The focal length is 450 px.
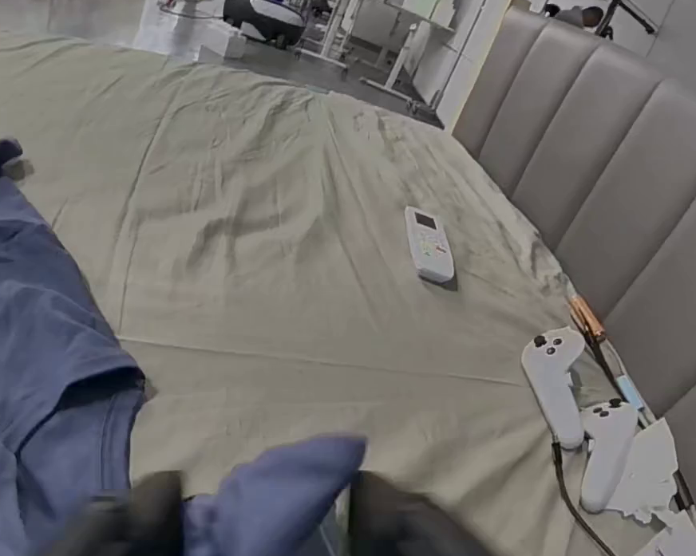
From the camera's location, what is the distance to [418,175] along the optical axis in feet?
2.41

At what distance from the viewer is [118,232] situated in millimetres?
353

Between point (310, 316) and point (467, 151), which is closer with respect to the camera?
point (310, 316)

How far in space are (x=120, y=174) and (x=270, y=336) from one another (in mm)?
246

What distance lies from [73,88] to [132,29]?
298.7 cm

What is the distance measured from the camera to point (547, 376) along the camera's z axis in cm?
41.5

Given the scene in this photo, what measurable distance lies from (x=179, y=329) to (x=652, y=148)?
62.5cm

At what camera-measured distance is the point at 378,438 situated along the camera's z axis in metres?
0.31

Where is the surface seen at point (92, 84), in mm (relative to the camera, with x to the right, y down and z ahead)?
(-379, -304, 577)

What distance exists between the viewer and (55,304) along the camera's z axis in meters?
0.27

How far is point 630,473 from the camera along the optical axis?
13.62 inches

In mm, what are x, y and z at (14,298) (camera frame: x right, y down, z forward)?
(-229, 14, 256)

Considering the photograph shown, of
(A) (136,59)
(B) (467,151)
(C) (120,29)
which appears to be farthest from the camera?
(C) (120,29)

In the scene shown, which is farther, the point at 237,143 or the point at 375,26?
the point at 375,26

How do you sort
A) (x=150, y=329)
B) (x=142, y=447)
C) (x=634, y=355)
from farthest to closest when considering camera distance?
1. (x=634, y=355)
2. (x=150, y=329)
3. (x=142, y=447)

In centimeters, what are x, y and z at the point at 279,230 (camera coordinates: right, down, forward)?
(-6.8, -4.8, 45.1)

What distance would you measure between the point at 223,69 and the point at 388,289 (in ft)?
2.15

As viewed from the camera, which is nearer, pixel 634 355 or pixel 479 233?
pixel 634 355

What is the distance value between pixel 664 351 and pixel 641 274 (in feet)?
0.35

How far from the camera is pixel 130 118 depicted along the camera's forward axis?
527mm

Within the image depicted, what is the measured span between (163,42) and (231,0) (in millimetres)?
984

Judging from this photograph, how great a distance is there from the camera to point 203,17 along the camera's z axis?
3708 mm

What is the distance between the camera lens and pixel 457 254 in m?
0.56
